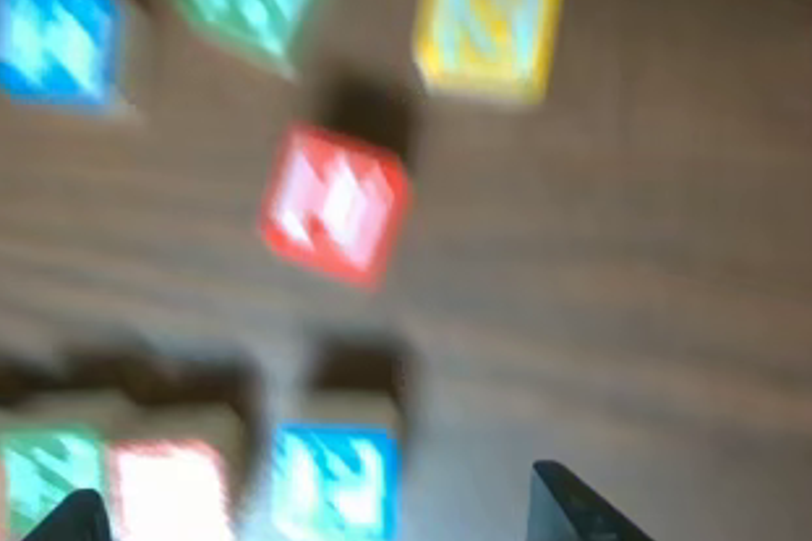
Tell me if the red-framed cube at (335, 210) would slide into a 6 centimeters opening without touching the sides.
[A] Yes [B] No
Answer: [A] Yes
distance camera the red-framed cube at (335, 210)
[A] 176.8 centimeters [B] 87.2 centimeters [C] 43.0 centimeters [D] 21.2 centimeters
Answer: [D] 21.2 centimeters
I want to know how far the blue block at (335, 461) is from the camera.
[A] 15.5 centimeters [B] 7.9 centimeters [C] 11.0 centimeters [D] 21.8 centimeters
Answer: [D] 21.8 centimeters
